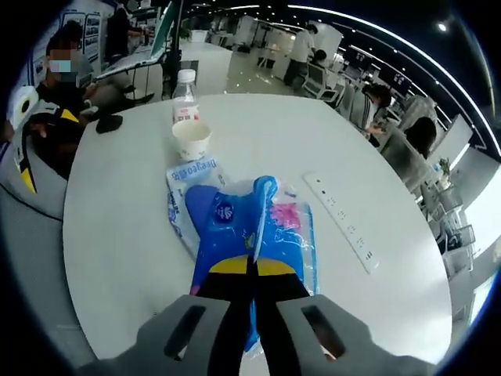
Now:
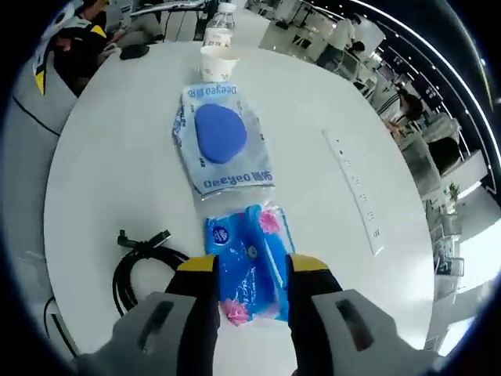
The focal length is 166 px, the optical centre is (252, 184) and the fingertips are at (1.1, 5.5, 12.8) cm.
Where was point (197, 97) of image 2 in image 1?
[182, 179]
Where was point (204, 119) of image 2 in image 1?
[194, 204]
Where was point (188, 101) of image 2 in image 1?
[174, 185]
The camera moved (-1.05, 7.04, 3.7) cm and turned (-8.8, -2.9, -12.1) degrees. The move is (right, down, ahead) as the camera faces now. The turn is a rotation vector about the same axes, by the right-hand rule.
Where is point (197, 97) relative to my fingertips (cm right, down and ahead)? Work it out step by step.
Match in image 1: (182, 179)
Lens distortion: too large to triangulate
Estimated depth ~ 24.5 cm
Right of the camera ~ -9.5 cm
Down from the camera ~ -15.0 cm
From the fingertips = (right, down, depth) - fingertips = (-9.5, -15.0, 24.5) - (1.1, 5.5, 12.8) = (-10.6, -20.5, 11.7) cm
Is that point where the fingertips would close? no
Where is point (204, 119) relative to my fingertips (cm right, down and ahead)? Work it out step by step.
Match in image 1: (194, 204)
Lens distortion: too large to triangulate
Estimated depth ~ 22.7 cm
Right of the camera ~ -7.2 cm
Down from the camera ~ -9.8 cm
From the fingertips = (right, down, depth) - fingertips = (-7.2, -9.8, 22.7) - (1.1, 5.5, 12.8) = (-8.3, -15.3, 9.9) cm
Is that point where the fingertips would close? no
